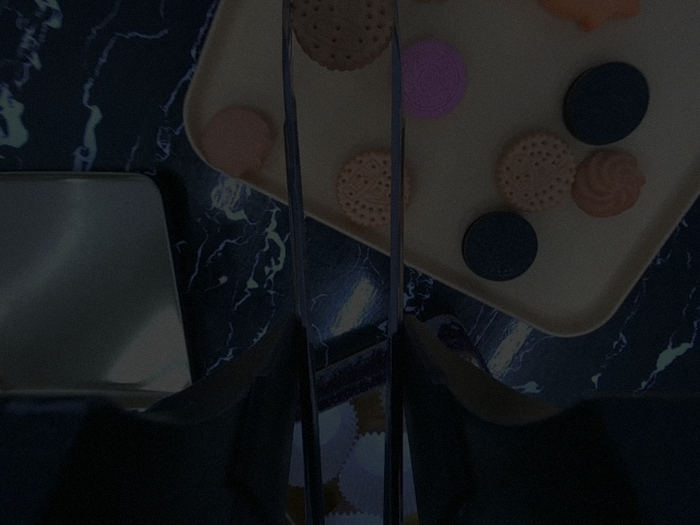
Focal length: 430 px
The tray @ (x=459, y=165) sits 16.3 centimeters from the gripper's fingertips.
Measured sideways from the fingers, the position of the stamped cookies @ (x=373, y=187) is 1.4 centimeters to the right.
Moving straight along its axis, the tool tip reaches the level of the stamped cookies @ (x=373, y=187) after 12.9 centimeters.
